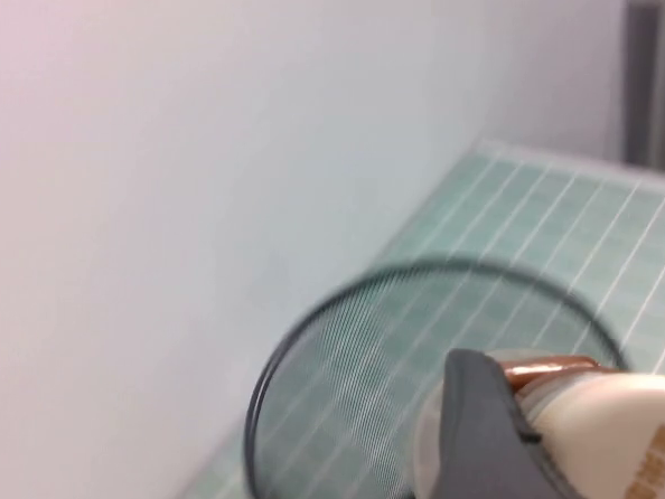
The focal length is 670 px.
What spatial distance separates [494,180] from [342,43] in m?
0.360

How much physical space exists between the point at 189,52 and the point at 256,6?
79mm

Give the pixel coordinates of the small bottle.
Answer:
(610, 427)

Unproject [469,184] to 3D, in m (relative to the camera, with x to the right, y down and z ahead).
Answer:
(0.192, -0.092, 0.949)

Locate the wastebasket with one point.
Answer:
[431, 349]

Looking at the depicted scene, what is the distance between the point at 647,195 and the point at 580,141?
15.40 inches

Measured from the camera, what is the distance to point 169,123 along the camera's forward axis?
21.50 inches

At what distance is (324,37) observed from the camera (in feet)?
2.131

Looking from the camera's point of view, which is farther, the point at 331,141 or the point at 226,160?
the point at 331,141

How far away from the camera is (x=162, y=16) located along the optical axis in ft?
1.670

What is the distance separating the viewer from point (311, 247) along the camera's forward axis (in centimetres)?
75.1

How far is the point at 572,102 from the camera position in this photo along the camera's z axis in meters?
1.139

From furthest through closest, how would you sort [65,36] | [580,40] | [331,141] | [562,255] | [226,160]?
[580,40] → [562,255] → [331,141] → [226,160] → [65,36]

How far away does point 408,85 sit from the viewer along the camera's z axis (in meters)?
0.783

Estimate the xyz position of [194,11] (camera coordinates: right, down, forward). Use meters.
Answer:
(-0.107, -0.184, 0.529)

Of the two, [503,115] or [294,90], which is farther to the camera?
[503,115]

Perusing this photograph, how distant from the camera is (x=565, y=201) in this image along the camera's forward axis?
87.5 centimetres

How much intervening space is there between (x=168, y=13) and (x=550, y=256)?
1.724 ft

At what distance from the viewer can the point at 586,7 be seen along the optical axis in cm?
106.5
